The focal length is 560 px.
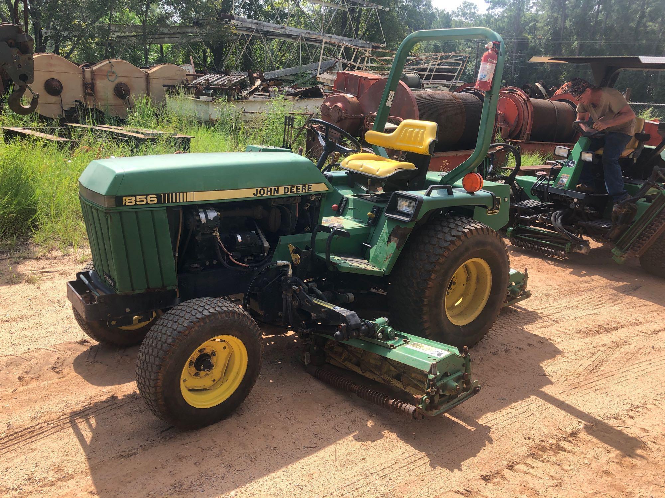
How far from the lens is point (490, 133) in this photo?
155 inches

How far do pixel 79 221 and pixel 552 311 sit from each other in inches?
188

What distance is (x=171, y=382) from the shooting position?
276 centimetres

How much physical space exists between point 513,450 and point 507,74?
32.8 meters

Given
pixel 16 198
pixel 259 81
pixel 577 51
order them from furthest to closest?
1. pixel 577 51
2. pixel 259 81
3. pixel 16 198

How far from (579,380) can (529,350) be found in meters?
0.46

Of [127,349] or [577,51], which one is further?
[577,51]

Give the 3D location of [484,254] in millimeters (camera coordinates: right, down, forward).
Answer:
(1065, 41, 3922)

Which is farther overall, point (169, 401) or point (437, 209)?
point (437, 209)

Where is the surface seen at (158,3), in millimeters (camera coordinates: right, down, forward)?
(-6011, -8491, 19297)

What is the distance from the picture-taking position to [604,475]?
2.80m

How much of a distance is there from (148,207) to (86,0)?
1718 centimetres

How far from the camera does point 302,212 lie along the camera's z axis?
3703 millimetres

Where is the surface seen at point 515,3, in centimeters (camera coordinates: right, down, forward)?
(1355, -1818, 4138)

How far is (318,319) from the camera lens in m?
3.41

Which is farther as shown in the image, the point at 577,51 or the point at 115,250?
the point at 577,51

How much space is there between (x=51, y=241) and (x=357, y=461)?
4.17 meters

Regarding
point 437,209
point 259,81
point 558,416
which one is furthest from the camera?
point 259,81

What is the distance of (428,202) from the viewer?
3.67 metres

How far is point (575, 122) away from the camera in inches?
253

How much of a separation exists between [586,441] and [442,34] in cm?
295

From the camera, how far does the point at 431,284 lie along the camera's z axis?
3.62m

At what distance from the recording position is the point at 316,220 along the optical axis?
3740 millimetres
